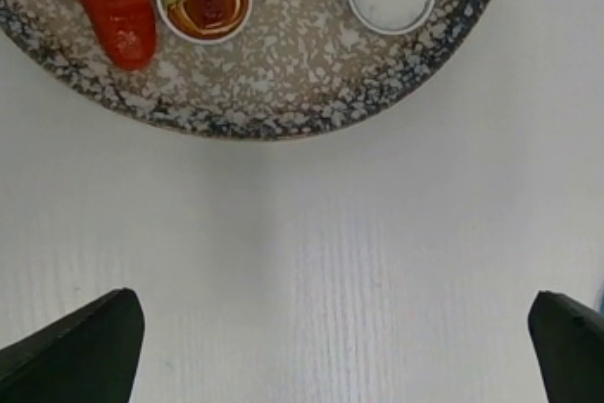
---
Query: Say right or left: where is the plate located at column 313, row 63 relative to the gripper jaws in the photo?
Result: left
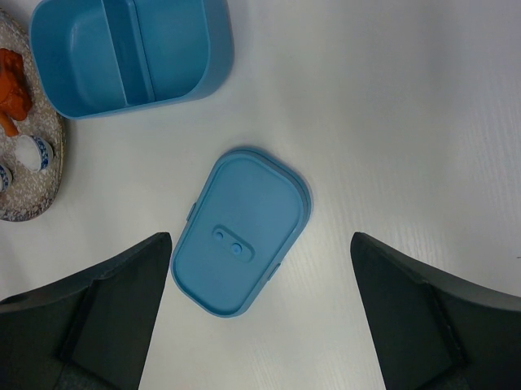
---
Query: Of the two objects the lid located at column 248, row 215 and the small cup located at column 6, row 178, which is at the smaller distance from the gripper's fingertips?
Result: lid
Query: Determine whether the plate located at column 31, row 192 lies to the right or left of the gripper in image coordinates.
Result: left
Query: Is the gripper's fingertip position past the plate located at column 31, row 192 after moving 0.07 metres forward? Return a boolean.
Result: false
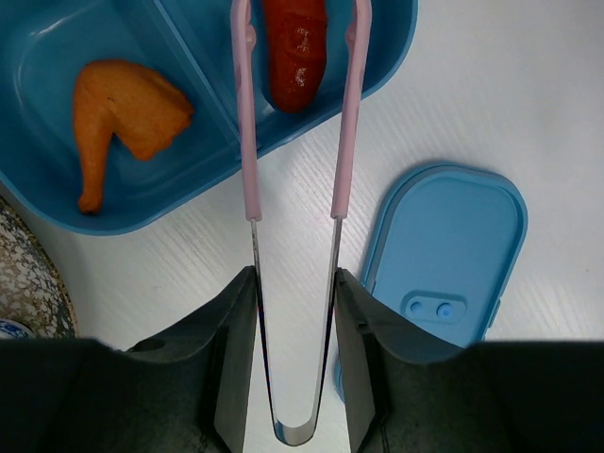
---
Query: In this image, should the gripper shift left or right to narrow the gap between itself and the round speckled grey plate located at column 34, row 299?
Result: left
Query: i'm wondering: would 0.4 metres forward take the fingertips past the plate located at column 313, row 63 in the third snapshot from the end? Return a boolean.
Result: true
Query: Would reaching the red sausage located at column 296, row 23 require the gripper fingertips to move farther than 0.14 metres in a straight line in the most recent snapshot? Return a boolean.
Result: false
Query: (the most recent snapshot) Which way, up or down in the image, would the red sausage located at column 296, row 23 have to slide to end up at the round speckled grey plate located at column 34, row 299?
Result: down
